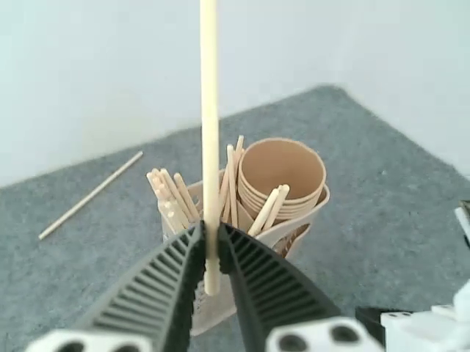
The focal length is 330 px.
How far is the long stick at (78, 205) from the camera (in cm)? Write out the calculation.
True size ≈ 19.4 cm
Opposite edges: (39, 238), (142, 153)
Size in pixels = √((142 − 39)² + (238 − 153)²) = 134 px
Depth = focal length × true size ÷ size in pixels = 330 × 19.4 ÷ 134 = 47.8 cm
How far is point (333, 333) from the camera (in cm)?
7.6
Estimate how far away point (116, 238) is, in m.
0.43
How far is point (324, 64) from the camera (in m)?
0.72
